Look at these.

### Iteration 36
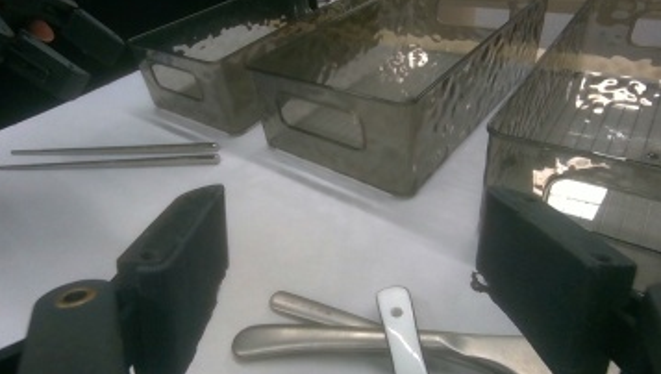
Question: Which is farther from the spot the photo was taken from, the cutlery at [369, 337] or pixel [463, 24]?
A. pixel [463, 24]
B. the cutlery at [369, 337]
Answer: A

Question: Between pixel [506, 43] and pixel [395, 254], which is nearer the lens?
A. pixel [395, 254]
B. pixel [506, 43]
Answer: A

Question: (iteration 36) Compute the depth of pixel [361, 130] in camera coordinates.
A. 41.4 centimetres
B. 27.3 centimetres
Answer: B

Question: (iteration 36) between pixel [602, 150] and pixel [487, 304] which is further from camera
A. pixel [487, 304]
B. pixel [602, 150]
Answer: B


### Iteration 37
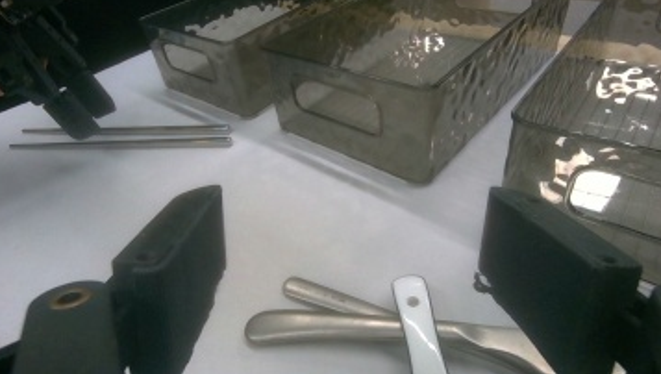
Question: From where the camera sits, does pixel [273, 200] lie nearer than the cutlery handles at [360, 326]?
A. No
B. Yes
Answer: A


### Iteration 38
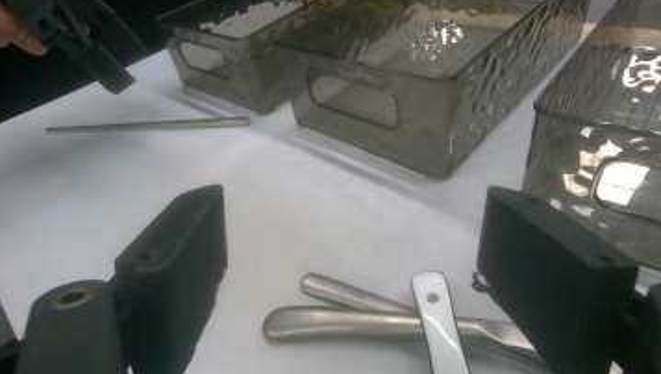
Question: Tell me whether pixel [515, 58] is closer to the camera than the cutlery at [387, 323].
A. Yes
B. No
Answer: B

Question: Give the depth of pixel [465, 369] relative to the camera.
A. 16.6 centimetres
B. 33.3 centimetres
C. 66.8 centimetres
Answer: A

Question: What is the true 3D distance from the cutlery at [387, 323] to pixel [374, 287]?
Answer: 2.9 centimetres


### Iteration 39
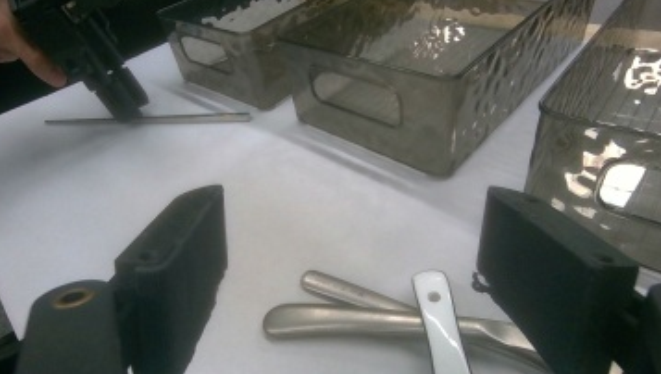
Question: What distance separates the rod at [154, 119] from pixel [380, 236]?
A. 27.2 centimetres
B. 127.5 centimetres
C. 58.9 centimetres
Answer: A

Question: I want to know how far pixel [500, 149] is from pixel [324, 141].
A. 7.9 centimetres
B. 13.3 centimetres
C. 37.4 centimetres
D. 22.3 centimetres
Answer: B

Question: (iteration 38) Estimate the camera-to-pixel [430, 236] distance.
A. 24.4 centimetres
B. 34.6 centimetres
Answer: A

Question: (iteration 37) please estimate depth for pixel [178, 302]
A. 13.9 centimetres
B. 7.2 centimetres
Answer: B

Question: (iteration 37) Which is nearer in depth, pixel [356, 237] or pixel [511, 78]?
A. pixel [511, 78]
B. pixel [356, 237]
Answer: B

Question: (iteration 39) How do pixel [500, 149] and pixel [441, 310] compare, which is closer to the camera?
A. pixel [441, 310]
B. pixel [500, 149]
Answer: A

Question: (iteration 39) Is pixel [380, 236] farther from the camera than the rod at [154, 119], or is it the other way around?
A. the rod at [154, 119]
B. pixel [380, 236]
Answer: A

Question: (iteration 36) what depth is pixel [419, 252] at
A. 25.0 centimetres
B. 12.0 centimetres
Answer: A

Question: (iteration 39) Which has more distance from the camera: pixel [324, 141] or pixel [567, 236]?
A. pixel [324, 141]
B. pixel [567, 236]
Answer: A

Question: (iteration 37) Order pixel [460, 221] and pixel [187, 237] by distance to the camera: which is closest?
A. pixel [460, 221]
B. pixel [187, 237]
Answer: B

